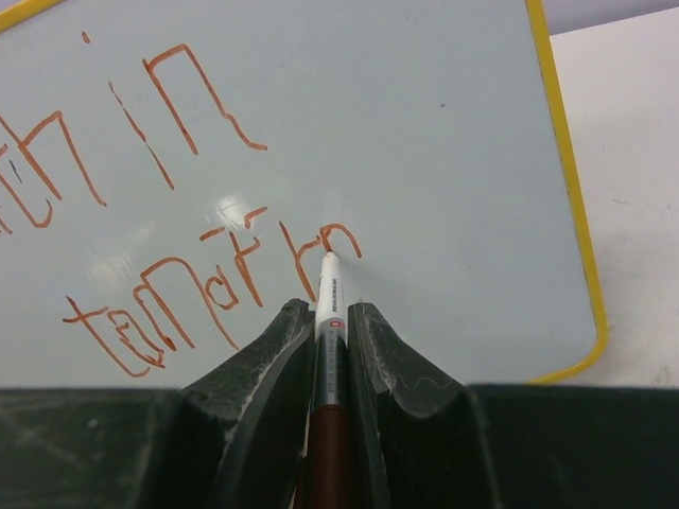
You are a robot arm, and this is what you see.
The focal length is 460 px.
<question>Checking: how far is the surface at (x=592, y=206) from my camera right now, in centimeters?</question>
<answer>Approximately 35.2 centimeters.</answer>
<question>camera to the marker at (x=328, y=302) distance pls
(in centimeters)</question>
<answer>Approximately 13.9 centimeters.</answer>
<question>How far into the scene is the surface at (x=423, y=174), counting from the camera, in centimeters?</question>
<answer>Approximately 22.2 centimeters.</answer>
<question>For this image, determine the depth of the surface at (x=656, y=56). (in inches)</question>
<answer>Approximately 16.3 inches.</answer>
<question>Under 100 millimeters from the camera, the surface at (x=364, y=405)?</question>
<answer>Yep.</answer>
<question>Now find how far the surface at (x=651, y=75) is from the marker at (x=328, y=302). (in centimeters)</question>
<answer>Approximately 42.4 centimeters.</answer>
